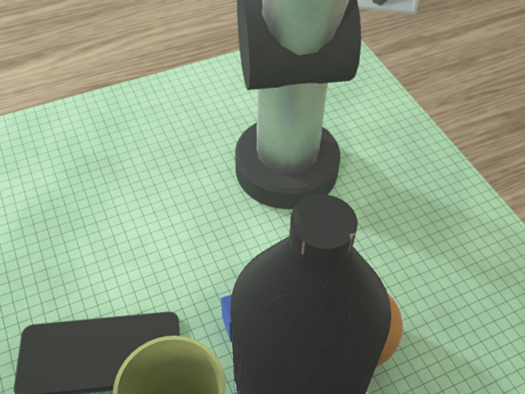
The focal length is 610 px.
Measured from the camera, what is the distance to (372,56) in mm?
834

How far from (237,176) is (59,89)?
1355 mm

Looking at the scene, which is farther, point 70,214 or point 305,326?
point 70,214

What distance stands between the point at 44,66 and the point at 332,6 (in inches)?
65.65

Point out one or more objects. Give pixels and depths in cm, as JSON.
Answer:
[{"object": "phone", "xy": [84, 351], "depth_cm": 55.4}]

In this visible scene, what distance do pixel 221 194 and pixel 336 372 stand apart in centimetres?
39.3

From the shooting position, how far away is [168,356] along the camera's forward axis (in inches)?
18.75

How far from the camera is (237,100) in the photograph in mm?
775

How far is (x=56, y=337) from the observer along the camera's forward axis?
56.2 cm

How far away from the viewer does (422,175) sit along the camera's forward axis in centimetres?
70.2

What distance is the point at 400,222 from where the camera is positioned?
659 millimetres

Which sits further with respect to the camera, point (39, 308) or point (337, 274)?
point (39, 308)

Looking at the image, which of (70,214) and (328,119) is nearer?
(70,214)

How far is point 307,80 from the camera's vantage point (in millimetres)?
546

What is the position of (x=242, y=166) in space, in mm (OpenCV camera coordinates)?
(-22, -33, 661)

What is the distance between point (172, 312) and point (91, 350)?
0.263 ft

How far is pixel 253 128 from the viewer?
0.696 meters

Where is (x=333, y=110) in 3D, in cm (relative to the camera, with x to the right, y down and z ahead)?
(8.9, -10.8, 76.7)
